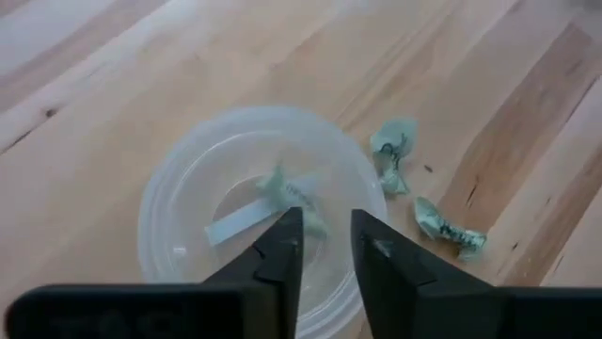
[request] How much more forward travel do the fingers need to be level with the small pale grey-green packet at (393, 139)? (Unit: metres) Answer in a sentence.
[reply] In the gripper's forward direction, the gap from the tips to the small pale grey-green packet at (393, 139) measures 0.100 m.
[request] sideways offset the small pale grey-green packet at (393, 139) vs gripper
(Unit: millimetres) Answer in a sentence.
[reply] The lateral shift required before the jaws line up with the small pale grey-green packet at (393, 139) is 49 mm right.
